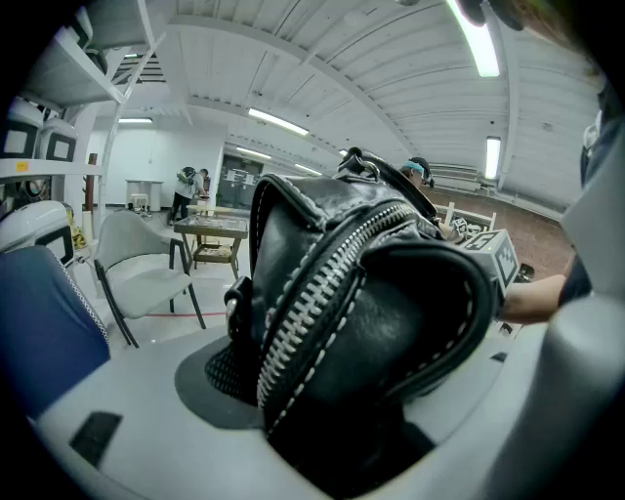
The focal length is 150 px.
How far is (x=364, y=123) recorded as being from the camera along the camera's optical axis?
2.290 meters

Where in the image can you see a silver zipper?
(312, 303)

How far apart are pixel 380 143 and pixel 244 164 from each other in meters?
4.446

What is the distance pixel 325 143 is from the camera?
3552mm

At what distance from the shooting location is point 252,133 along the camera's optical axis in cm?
352.2

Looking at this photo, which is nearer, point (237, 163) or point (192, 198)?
point (192, 198)

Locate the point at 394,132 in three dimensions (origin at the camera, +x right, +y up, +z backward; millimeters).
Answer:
(1479, 2178, -2122)

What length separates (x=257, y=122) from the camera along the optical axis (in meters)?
2.493

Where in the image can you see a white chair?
[141, 278]

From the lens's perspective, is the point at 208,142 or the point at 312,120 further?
the point at 208,142

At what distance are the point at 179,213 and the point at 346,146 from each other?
4.679 meters

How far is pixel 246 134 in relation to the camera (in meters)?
3.598

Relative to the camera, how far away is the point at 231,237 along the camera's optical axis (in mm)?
1160

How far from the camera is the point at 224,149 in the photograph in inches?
157.85

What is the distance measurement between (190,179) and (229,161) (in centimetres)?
215.7

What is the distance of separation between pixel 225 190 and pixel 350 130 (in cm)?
447.0

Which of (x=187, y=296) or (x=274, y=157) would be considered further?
(x=274, y=157)

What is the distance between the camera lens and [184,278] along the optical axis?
0.689m

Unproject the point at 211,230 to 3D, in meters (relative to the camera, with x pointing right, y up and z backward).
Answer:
(-0.854, 0.147, -1.068)
